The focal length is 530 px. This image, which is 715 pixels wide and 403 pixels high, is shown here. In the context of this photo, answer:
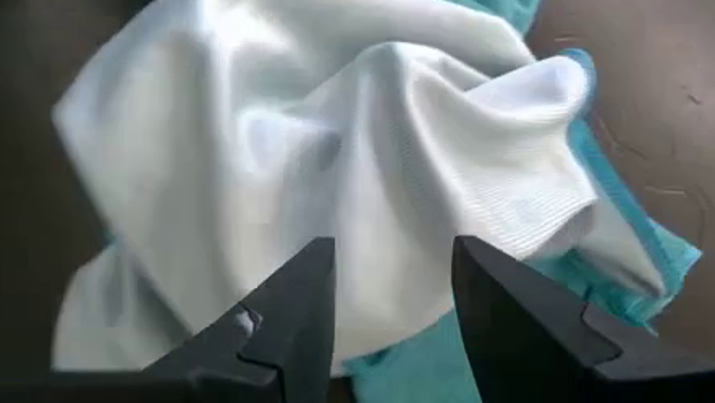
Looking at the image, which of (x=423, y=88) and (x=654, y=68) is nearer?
(x=423, y=88)

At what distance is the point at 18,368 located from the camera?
0.191 meters

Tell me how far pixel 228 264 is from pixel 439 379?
0.346ft

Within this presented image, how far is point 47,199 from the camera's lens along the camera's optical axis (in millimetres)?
205

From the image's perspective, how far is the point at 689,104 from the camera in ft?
0.899

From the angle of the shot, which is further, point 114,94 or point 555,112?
point 555,112

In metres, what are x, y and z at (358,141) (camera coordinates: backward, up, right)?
(-0.147, 0.017, 0.000)

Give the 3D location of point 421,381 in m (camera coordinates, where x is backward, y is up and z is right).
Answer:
(-0.200, -0.067, 0.024)

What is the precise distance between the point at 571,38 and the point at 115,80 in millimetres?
223

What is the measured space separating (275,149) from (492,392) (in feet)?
0.296

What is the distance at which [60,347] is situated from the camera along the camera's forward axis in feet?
0.578

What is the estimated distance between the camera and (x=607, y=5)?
0.278m

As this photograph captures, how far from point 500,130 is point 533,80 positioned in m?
0.040

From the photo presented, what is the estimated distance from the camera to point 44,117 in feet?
0.691

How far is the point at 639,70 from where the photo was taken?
273mm

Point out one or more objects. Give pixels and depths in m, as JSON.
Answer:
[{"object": "pale towel", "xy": [327, 144], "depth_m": 0.156}]

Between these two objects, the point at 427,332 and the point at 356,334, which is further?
the point at 427,332

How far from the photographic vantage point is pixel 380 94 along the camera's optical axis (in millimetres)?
153
